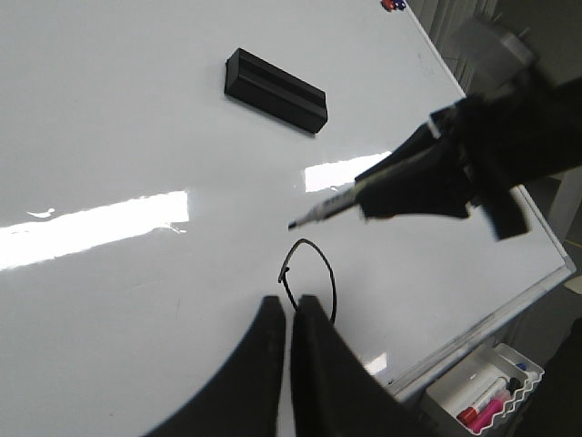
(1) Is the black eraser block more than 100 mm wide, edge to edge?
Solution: No.
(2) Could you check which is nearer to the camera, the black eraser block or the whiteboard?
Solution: Comparing the black eraser block with the whiteboard, the nearer to the camera is the whiteboard.
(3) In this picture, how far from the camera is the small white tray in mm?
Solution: The estimated depth of the small white tray from the camera is 658 mm.
